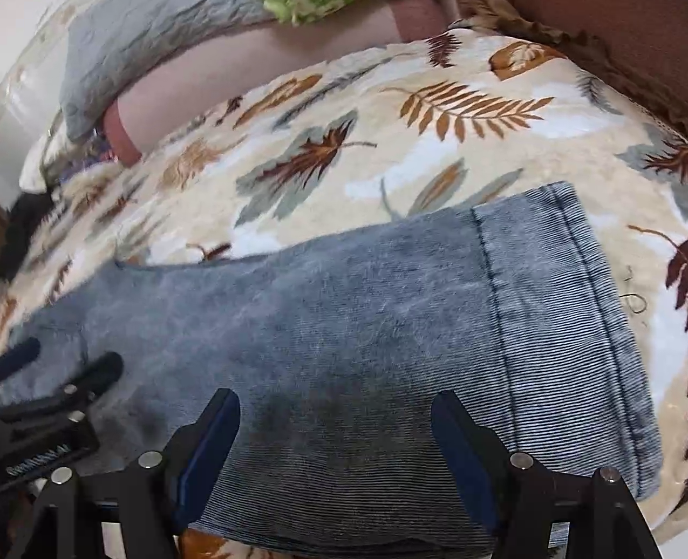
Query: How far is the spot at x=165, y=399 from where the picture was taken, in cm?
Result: The spot at x=165, y=399 sits about 18.1 cm away.
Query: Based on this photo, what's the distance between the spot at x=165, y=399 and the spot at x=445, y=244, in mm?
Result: Just about 195 mm.
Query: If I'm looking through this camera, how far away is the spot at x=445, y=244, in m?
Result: Maybe 0.173 m.
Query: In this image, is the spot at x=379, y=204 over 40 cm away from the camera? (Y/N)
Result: N
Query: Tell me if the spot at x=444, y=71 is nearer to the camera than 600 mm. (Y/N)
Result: Y
